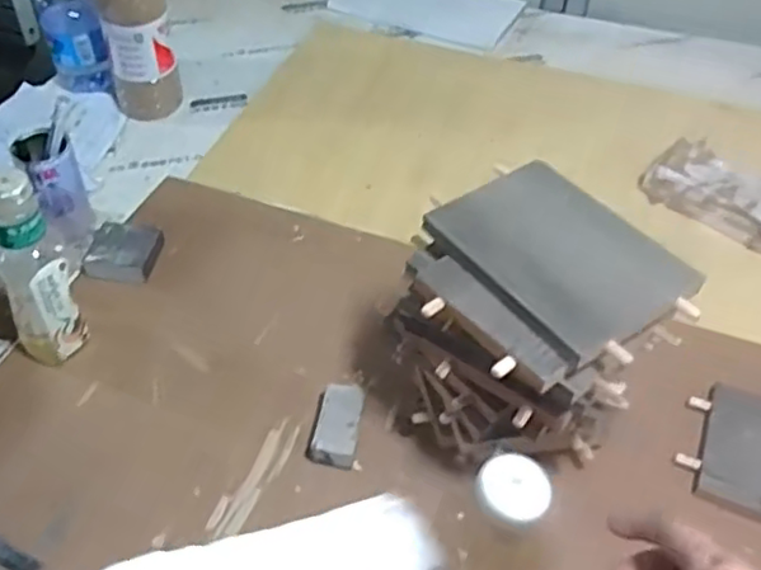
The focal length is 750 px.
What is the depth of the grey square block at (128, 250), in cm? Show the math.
Endpoints: (85, 253), (160, 253)
True size ≈ 8.1 cm
Apparent size = 160 − 85 = 75 px
Depth = focal length × true size ÷ apparent size = 750 × 8.1 ÷ 75 = 81.0 cm
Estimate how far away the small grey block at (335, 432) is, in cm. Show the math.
Endpoints: (342, 384), (328, 466)
True size ≈ 7.2 cm
Apparent size = √((342 − 328)² + (466 − 384)²) = 83 px
Depth = focal length × true size ÷ apparent size = 750 × 7.2 ÷ 83 = 65.1 cm
